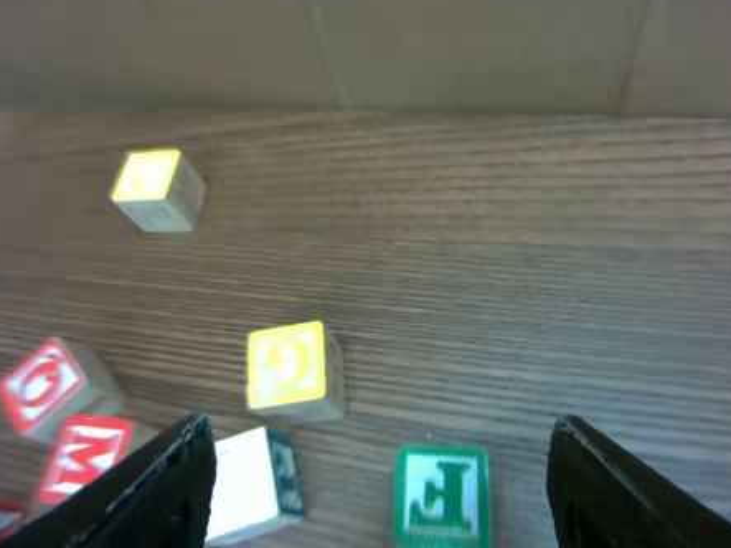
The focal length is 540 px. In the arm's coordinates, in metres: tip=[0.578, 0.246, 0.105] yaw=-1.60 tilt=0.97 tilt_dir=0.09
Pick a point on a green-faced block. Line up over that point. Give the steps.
Green-faced block: pixel (443, 472)
Going straight down, the gripper lands at: (424, 496)
Offset right in the image ~ 0.006 m
Offset up in the image ~ 0.007 m
Image right, in the arm's axes = (cos(yaw), sin(yaw)) = (cos(-1.60), sin(-1.60)) = (-0.029, -1.000)
Image up, in the arm's axes = (-sin(yaw), cos(yaw)) = (1.000, -0.029)
Move = offset right * image right + offset up * image up = 0.006 * (-0.029, -1.000) + 0.007 * (1.000, -0.029) = (0.007, -0.006) m
Goal = tip + move = (0.578, 0.246) + (0.007, -0.006) = (0.585, 0.240) m
Length of the move = sqrt(0.007**2 + (-0.006)**2) = 0.009 m
Already lined up (within 0.02 m)? 0.009 < 0.02, so yes
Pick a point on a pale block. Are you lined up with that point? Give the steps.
Pale block: pixel (256, 504)
Going straight down, the gripper lands at: (424, 496)
Offset right in the image ~ -0.056 m
Offset up in the image ~ -0.001 m
Image right, in the arm's axes = (cos(yaw), sin(yaw)) = (cos(-1.60), sin(-1.60)) = (-0.029, -1.000)
Image up, in the arm's axes = (-sin(yaw), cos(yaw)) = (1.000, -0.029)
Move = offset right * image right + offset up * image up = -0.056 * (-0.029, -1.000) + (-0.001) * (1.000, -0.029) = (0.001, 0.056) m
Goal = tip + move = (0.578, 0.246) + (0.001, 0.056) = (0.579, 0.302) m
Length of the move = sqrt(0.001**2 + 0.056**2) = 0.056 m
Lined up (within 0.02 m)? 0.056 >= 0.02, so no
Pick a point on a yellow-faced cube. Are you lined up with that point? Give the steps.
Yellow-faced cube: pixel (160, 187)
Going straight down, the gripper lands at: (424, 496)
Offset right in the image ~ -0.122 m
Offset up in the image ~ 0.138 m
Image right, in the arm's axes = (cos(yaw), sin(yaw)) = (cos(-1.60), sin(-1.60)) = (-0.029, -1.000)
Image up, in the arm's axes = (-sin(yaw), cos(yaw)) = (1.000, -0.029)
Move = offset right * image right + offset up * image up = -0.122 * (-0.029, -1.000) + 0.138 * (1.000, -0.029) = (0.142, 0.118) m
Goal = tip + move = (0.578, 0.246) + (0.142, 0.118) = (0.720, 0.364) m
Length of the move = sqrt(0.142**2 + 0.118**2) = 0.185 m
Lined up (within 0.02 m)? 0.185 >= 0.02, so no
